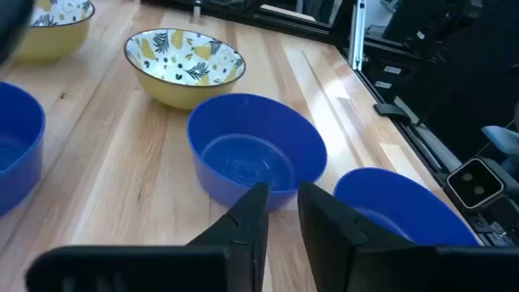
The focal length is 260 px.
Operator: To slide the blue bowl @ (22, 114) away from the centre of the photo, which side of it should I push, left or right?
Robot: right
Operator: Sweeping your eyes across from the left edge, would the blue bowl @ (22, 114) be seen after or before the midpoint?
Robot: before
